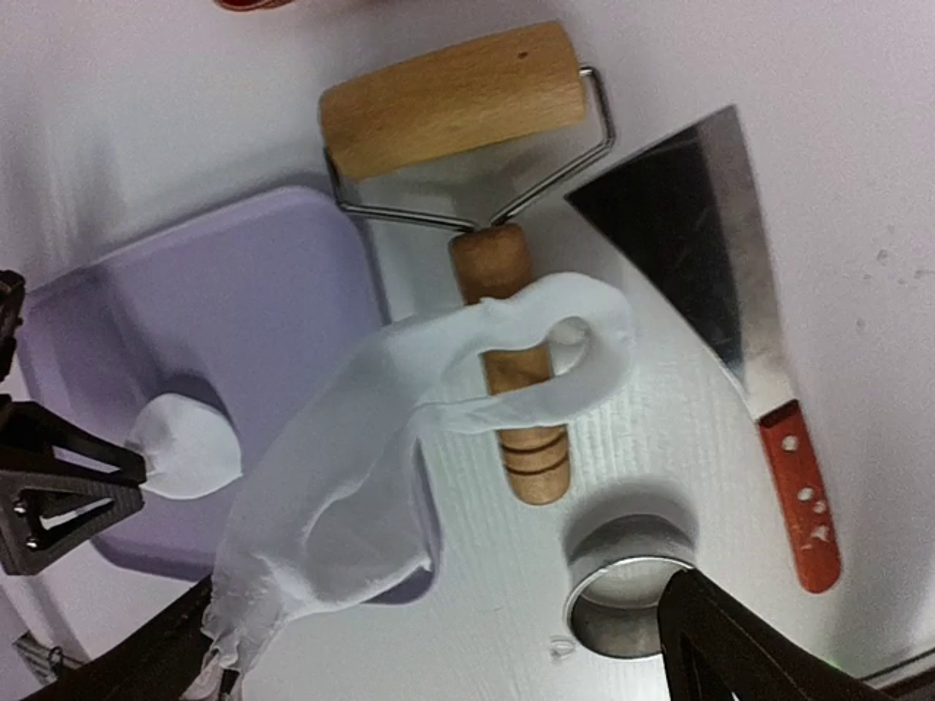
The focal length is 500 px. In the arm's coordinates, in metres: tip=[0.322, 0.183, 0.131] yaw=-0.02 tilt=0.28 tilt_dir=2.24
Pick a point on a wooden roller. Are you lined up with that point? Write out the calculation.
Wooden roller: at (504, 86)
Spot straight below the gripper: (509, 421)
Offset right in the image ≈ -0.002 m
Offset up in the image ≈ 0.120 m
Image right, in the arm's axes = (cos(yaw), sin(yaw)) = (cos(-0.02), sin(-0.02)) = (1.000, -0.020)
Image up, in the arm's axes = (-sin(yaw), cos(yaw)) = (0.020, 1.000)
Move = offset right × image right + offset up × image up = -0.002 × (1.000, -0.020) + 0.120 × (0.020, 1.000) = (0.000, 0.120) m
Goal = tip + move = (0.322, 0.183) + (0.000, 0.120) = (0.322, 0.303) m
Distance to move = √(0.000² + 0.120²) = 0.120 m
Lined up (within 0.02 m)? 0.120 ≥ 0.02, so no
